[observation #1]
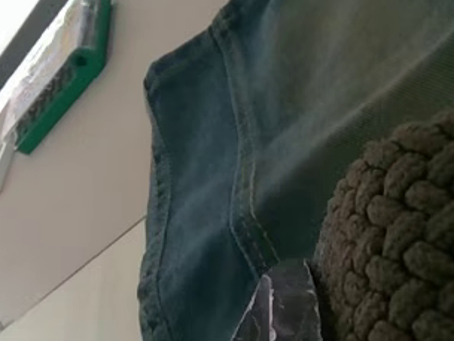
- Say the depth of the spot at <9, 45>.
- The depth is 95.8 cm.
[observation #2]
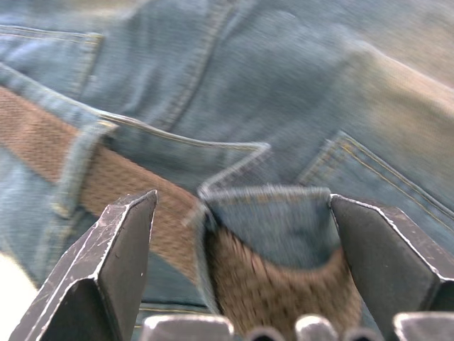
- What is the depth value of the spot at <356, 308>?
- It's roughly 9.1 cm from the lens.
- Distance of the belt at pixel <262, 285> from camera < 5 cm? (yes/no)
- no
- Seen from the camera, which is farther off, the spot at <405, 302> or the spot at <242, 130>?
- I think the spot at <242, 130>.
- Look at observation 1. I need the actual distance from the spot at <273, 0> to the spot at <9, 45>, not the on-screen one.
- approx 74.7 cm
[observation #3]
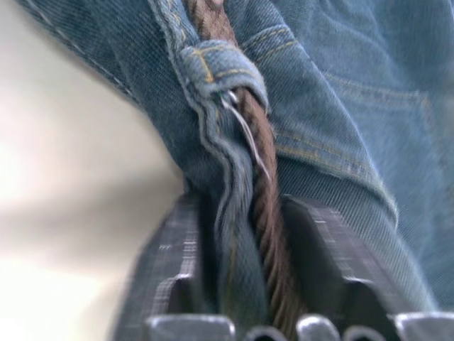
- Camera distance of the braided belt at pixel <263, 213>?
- Somewhere near 7.3 cm.
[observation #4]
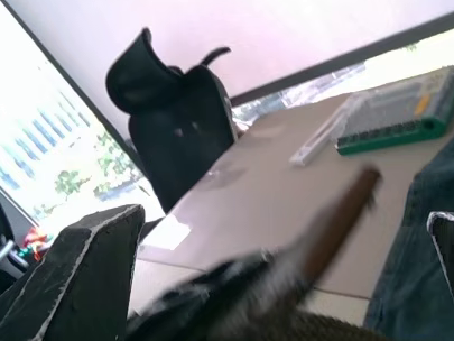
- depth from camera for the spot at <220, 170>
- The camera is 82.3 cm from the spot at <220, 170>.
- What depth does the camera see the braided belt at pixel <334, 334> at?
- 14.2 cm from the camera.
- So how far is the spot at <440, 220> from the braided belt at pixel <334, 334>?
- roughly 6.1 cm
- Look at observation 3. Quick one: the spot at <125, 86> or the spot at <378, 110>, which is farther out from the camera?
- The spot at <378, 110> is the more distant one.
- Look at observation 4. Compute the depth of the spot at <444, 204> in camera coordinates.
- 36.4 cm.
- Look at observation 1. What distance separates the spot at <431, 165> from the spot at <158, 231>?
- Around 24.0 cm.
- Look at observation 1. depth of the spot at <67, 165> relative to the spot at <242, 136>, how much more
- Around 20.7 cm deeper.
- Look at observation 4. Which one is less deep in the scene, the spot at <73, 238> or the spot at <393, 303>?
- Looks like the spot at <73, 238>.
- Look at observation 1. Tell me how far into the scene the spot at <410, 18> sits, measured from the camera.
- Depth: 21.7 cm.
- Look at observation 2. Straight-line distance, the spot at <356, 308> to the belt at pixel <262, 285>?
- About 3.2 cm, straight-line.
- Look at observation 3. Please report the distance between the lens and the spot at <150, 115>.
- The depth is 8.6 cm.
